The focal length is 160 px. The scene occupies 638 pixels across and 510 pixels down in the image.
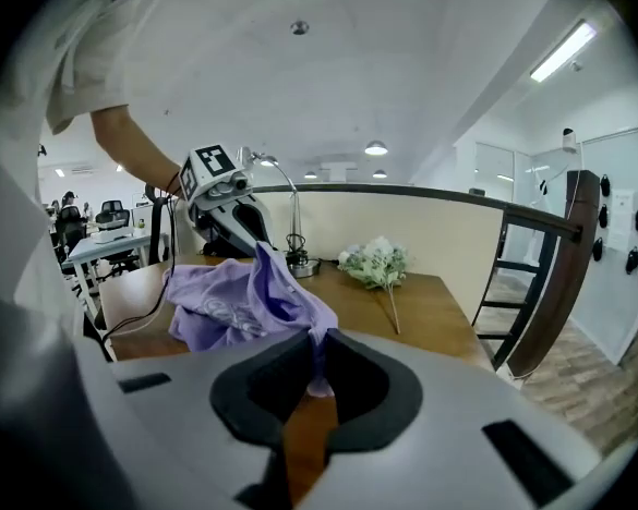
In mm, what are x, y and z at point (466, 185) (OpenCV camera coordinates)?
(2462, -1143, 2064)

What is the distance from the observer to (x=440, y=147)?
2359 millimetres

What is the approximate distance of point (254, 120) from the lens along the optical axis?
3.24 metres

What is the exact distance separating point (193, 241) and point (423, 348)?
1264 mm

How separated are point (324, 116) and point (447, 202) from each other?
4.18 m

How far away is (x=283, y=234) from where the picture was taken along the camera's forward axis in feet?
2.18

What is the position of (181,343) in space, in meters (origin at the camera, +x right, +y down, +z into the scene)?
(-0.222, 0.145, 0.205)

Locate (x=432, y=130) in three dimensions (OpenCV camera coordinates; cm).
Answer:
(207.7, -227.9, 219.2)

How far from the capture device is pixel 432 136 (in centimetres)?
233.3

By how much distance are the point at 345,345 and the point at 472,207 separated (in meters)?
0.59

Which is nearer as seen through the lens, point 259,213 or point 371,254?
point 259,213

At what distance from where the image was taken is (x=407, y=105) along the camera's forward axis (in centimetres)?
233.3

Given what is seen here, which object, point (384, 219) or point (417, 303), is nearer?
point (417, 303)

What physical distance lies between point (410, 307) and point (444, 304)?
95 millimetres

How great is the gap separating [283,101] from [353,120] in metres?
1.70

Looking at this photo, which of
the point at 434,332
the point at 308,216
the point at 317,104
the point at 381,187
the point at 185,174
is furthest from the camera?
the point at 317,104

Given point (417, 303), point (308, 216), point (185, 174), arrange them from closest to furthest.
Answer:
point (185, 174), point (417, 303), point (308, 216)

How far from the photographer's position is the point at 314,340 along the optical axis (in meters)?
0.10

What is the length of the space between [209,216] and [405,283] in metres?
0.49

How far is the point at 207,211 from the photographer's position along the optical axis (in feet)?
0.70

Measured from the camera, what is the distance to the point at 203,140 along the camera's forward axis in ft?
10.19

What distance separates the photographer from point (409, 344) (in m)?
0.23

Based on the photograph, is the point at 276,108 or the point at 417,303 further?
the point at 276,108
